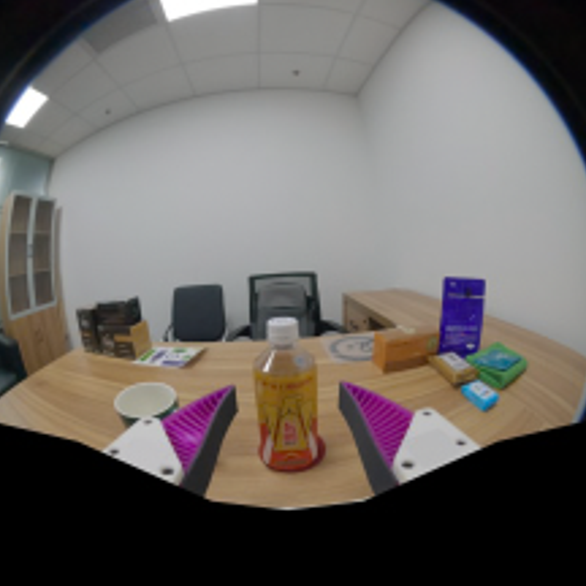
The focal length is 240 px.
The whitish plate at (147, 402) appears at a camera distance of 0.253 m.
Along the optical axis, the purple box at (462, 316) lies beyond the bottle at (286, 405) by 0.252 m.
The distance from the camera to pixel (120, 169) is 1.446 m.
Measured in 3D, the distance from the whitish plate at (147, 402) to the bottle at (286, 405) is 0.202 m.
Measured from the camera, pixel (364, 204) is 1.748 m away.
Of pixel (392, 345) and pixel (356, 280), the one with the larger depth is pixel (356, 280).
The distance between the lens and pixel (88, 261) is 1.520 m.
